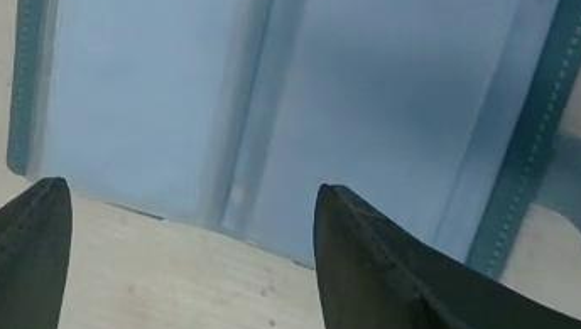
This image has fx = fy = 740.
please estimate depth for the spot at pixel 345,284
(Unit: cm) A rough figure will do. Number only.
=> 12
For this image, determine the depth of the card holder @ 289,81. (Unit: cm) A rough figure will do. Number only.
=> 21
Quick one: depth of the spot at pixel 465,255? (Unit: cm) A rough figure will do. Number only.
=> 21
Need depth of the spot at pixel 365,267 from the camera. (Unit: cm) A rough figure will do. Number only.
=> 10
